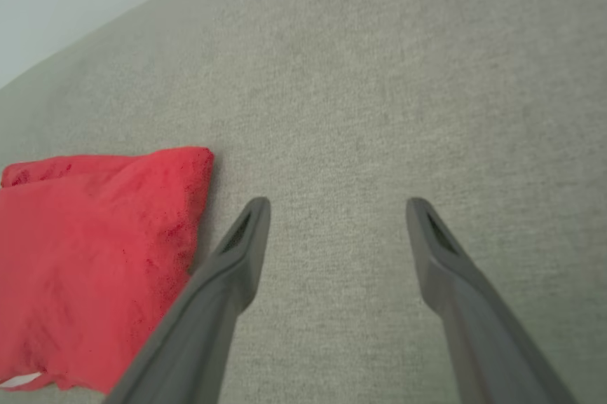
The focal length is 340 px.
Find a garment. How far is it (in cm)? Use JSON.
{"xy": [73, 251], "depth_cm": 20.8}
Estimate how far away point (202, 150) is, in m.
0.221
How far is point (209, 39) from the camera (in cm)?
30.3
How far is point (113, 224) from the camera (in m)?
0.204
